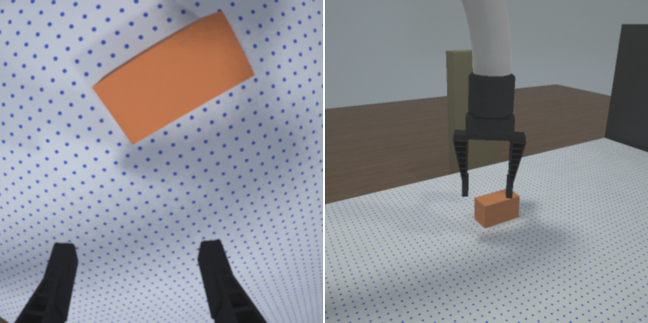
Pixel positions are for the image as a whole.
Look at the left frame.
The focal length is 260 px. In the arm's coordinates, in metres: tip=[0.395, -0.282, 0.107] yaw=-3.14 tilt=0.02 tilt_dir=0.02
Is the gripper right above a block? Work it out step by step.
Block: pixel (174, 76)
Going straight down, the gripper lands at: (138, 167)
Offset right in the picture ≈ 0.016 m
Offset up in the picture ≈ 0.065 m
Picture right, in the arm's axes = (cos(yaw), sin(yaw)) = (cos(-3.14), sin(-3.14)) = (-1.000, -0.002)
Picture up, in the arm's axes = (-sin(yaw), cos(yaw)) = (0.002, -1.000)
Move = offset right × picture right + offset up × picture up = 0.016 × (-1.000, -0.002) + 0.065 × (0.002, -1.000) = (-0.016, -0.065) m
Target = tip + move = (0.395, -0.282) + (-0.016, -0.065) = (0.379, -0.347) m
Length of the move = √((-0.016)² + (-0.065)²) = 0.067 m
Lined up (within 0.02 m)? 0.067 ≥ 0.02, so no
